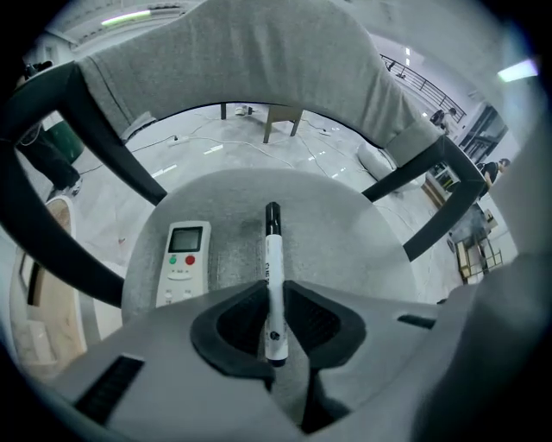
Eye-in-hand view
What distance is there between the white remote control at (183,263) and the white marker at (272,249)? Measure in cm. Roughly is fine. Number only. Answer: 8
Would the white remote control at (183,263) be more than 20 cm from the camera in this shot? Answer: Nope.
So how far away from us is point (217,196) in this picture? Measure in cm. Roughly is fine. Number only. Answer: 17
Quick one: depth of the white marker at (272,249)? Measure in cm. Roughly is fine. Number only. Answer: 12
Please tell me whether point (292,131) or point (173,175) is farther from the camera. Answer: point (292,131)
